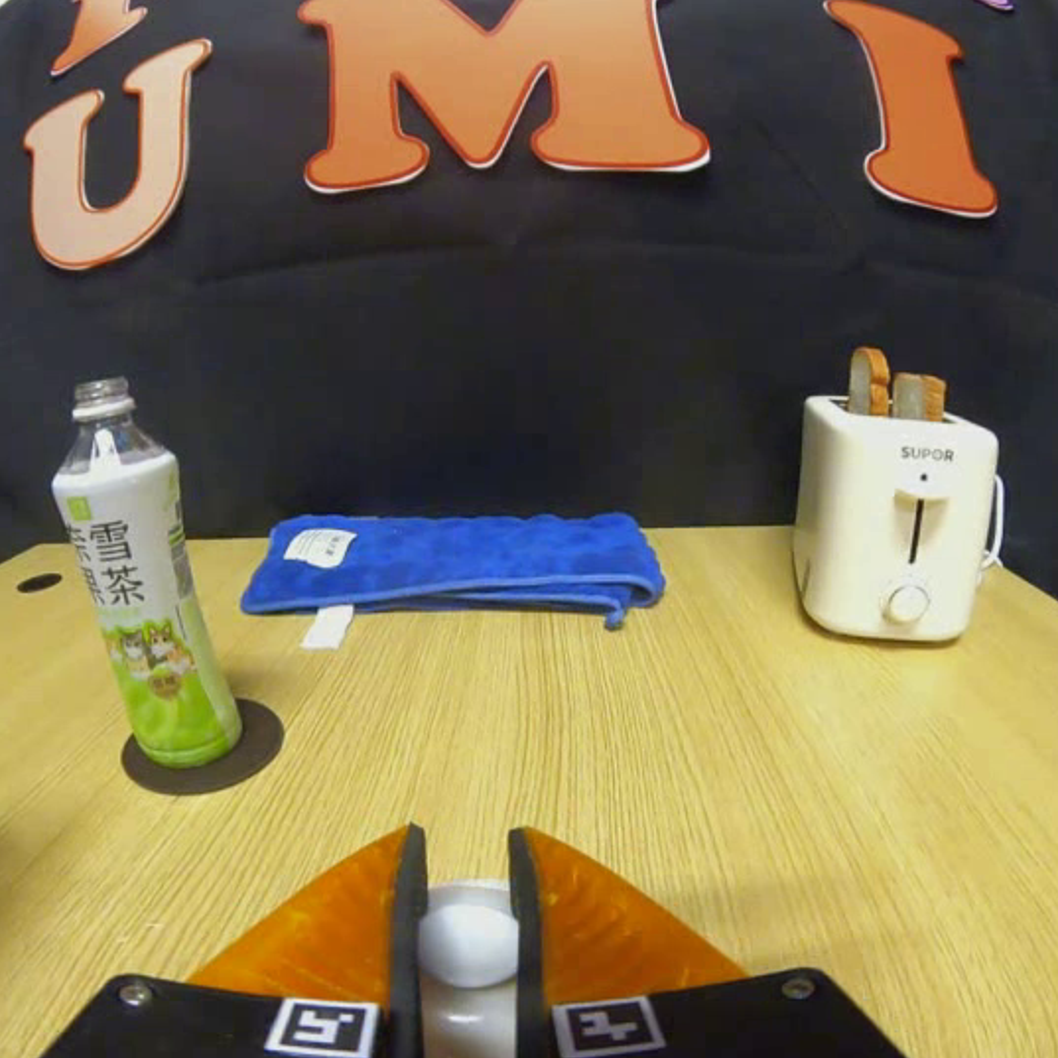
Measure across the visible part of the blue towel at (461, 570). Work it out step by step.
Real size ≈ 36.3 cm
Edge pixels: (257, 570), (661, 570)
Apparent size = 661 - 257 = 404 px
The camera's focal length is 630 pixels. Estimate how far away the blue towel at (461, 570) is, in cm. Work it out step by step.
Depth = focal length * real size / apparent size = 630 * 36.3 / 404 = 56.6 cm
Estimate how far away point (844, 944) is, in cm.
15.9
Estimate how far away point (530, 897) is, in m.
0.112
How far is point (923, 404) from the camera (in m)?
0.377
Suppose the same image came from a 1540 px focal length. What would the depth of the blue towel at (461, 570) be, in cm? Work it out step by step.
Depth = focal length * real size / apparent size = 1540 * 36.3 / 404 = 138.4 cm
